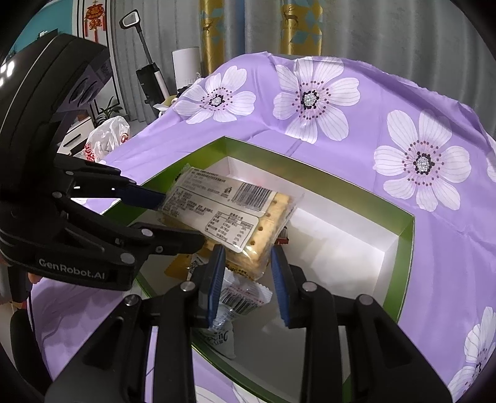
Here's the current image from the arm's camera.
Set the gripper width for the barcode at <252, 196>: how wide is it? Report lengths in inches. Maybe 0.9 inches.
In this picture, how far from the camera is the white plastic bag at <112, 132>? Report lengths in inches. Somewhere near 23.7 inches.
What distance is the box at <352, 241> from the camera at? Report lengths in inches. Somewhere near 8.2 inches.
